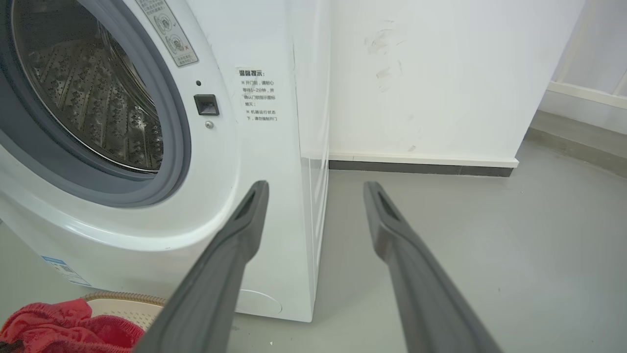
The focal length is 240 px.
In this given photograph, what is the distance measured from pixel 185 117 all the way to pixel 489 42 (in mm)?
797

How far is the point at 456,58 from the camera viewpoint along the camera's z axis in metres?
0.69

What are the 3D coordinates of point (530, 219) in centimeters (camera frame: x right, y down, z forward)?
(68.3, 14.6, 72.6)

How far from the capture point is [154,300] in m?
0.42

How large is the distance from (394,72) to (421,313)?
797 millimetres

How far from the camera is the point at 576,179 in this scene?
0.86 metres

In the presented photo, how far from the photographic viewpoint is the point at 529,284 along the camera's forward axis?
56.4 cm

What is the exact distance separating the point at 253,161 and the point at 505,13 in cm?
77.5

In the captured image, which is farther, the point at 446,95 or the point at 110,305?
the point at 446,95

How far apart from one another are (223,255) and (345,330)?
0.54 metres

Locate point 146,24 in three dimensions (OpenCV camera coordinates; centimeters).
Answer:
(-15.1, -13.6, 21.6)

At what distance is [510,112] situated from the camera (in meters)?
0.75

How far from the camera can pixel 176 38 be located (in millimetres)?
220

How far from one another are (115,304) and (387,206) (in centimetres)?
57.2

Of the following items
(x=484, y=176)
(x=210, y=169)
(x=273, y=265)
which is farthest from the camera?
(x=484, y=176)

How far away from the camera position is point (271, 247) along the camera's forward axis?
35.6 cm

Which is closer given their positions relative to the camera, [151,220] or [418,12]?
[151,220]

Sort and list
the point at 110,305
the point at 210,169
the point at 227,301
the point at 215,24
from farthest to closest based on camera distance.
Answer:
the point at 110,305 > the point at 210,169 > the point at 215,24 > the point at 227,301

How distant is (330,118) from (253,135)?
0.65 m

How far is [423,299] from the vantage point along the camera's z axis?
0.06m

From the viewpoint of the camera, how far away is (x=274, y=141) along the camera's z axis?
0.25 metres

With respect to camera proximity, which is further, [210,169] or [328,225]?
[328,225]

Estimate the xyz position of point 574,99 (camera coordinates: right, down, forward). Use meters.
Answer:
(1.273, -0.356, 1.100)
